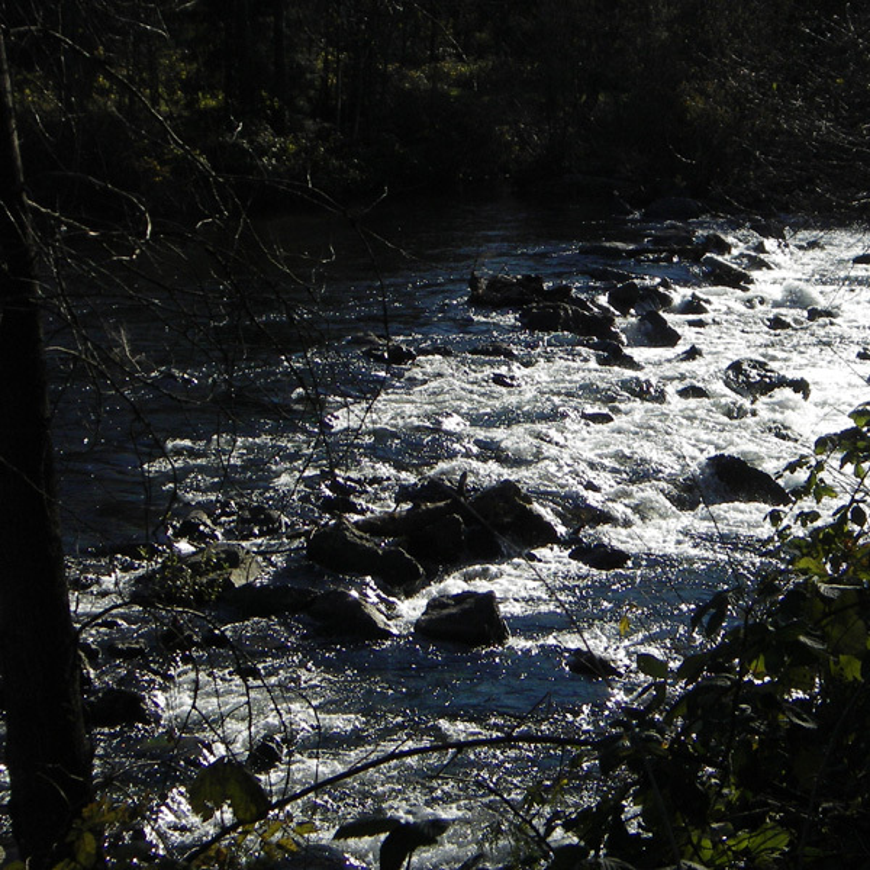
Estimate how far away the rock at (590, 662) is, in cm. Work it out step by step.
Opposite edges: (566, 657), (622, 674)
Actual span ≈ 35.4 cm
Span in pixels = sqrt((622 - 566)^2 + (674 - 657)^2) = 59 px
Focal length ≈ 2110 px
Distance = focal length * actual span / span in pixels = 2110 * 35.4 / 59 = 1266.0 cm
